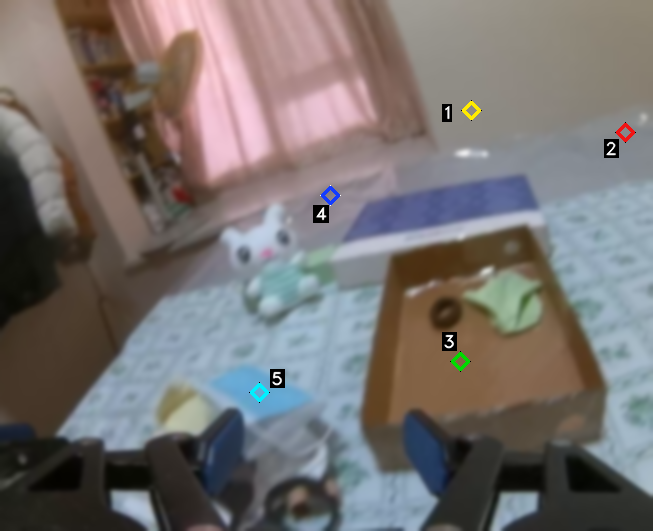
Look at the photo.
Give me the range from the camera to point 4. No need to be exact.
130 cm.
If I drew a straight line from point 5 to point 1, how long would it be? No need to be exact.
125 cm.
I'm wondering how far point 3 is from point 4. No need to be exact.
93 cm.
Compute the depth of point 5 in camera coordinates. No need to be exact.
41 cm.
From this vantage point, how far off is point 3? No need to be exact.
44 cm.
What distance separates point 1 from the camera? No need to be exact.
129 cm.
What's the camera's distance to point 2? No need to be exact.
98 cm.
